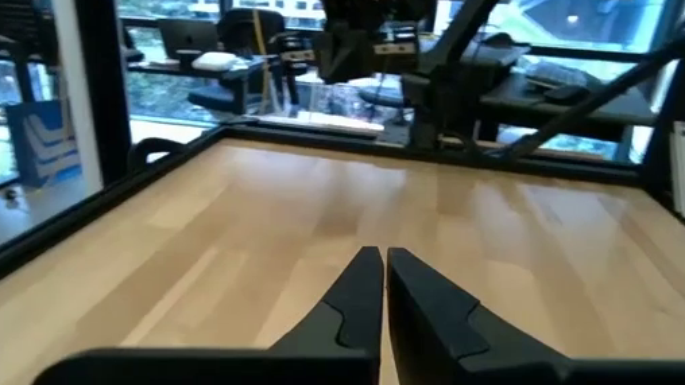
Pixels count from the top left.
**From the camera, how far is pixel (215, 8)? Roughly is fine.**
11 ft

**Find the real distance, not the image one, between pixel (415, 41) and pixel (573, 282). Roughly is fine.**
1 ft

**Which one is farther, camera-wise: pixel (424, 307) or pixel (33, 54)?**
Pixel (33, 54)

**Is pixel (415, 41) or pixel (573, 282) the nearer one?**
Pixel (573, 282)

